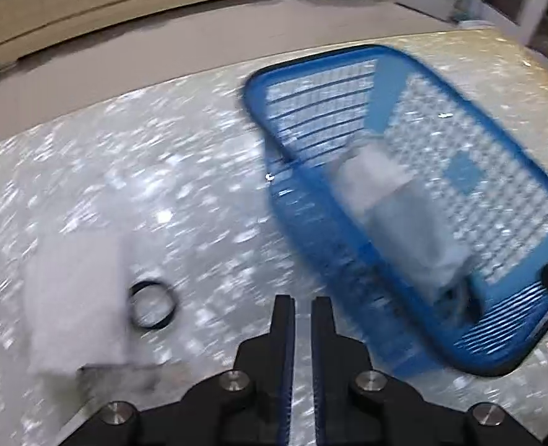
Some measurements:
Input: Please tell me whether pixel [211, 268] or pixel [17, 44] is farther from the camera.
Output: pixel [17, 44]
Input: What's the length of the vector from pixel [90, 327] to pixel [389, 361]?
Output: ~0.229 m
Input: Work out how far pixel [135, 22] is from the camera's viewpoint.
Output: ~1.386 m
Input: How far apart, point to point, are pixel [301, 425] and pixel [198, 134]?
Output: ~0.318 m
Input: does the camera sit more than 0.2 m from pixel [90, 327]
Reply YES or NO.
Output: YES
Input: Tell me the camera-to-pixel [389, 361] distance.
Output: ~0.268 m
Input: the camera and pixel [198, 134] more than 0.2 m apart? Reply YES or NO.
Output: YES
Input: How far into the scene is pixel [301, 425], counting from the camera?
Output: ~0.260 m
